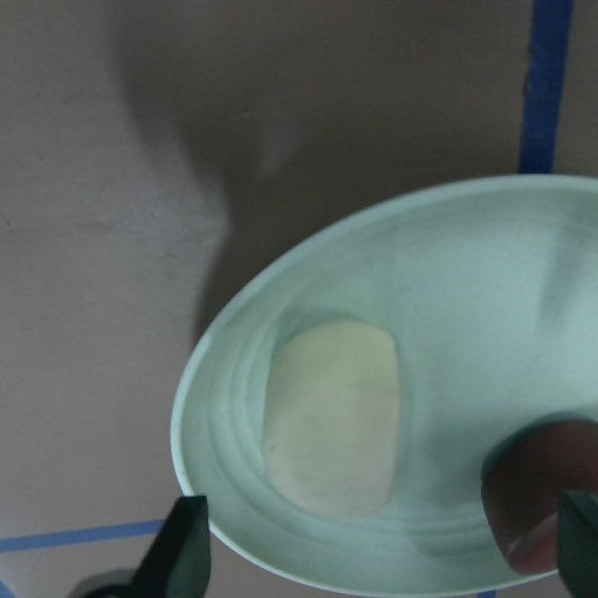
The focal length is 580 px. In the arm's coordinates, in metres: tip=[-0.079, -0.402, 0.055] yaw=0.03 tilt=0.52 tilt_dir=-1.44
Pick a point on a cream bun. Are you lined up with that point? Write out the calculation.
Cream bun: pixel (334, 417)
Where the gripper would land: (372, 460)
Offset right in the image ~ -0.012 m
Offset up in the image ~ 0.015 m
Image right, in the arm's axes = (cos(yaw), sin(yaw)) = (cos(0.03), sin(0.03)) = (1.000, 0.030)
Image up, in the arm's axes = (-sin(yaw), cos(yaw)) = (-0.030, 1.000)
Move = offset right * image right + offset up * image up = -0.012 * (1.000, 0.030) + 0.015 * (-0.030, 1.000) = (-0.012, 0.015) m
Goal = tip + move = (-0.079, -0.402) + (-0.012, 0.015) = (-0.091, -0.387) m
Length of the move = sqrt((-0.012)**2 + 0.015**2) = 0.019 m
Lined up (within 0.02 m)? 0.019 < 0.02, so yes
